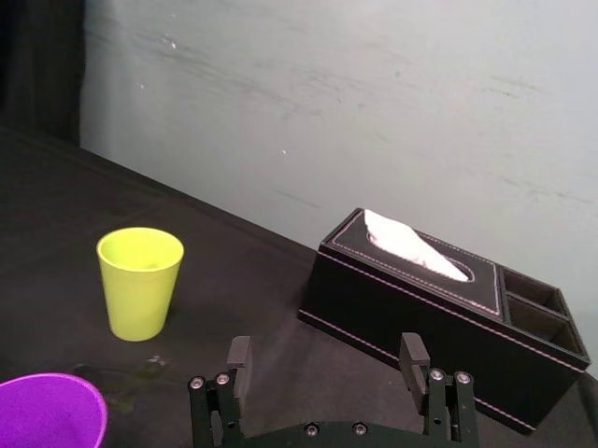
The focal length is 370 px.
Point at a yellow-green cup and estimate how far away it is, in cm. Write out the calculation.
Location: (140, 257)
Edge pixels: (136, 228), (154, 335)
Apparent span = sqrt((154 - 136)**2 + (335 - 228)**2) = 109 px
Actual span ~ 9.4 cm
Distance from the camera = focal length * actual span / apparent span = 370 * 9.4 / 109 = 31.9 cm
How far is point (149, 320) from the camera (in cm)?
30.4
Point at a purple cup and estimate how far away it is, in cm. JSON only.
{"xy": [49, 410], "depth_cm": 19.0}
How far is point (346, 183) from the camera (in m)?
0.74
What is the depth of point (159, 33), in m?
0.81
